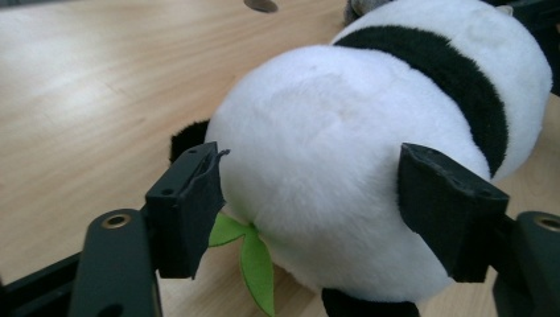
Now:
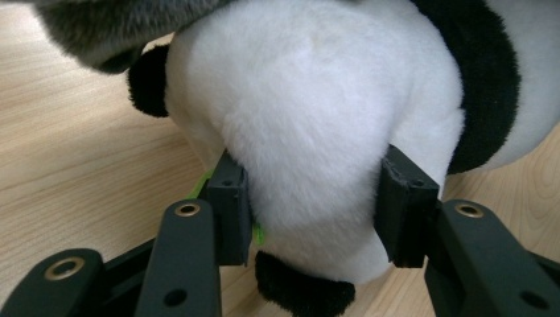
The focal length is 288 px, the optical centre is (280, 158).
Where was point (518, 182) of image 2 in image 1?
[512, 184]
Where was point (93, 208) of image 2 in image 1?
hidden
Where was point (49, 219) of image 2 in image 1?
hidden
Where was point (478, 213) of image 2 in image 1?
on the gripper
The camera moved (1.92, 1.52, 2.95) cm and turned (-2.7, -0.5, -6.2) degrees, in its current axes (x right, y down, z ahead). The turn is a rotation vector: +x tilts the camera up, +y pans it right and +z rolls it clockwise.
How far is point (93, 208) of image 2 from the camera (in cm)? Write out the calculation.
Match in image 1: hidden, so can't triangulate
Estimated depth ≈ 13.5 cm
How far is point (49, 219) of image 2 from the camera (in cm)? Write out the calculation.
Match in image 1: hidden, so can't triangulate
Estimated depth ≈ 12.7 cm
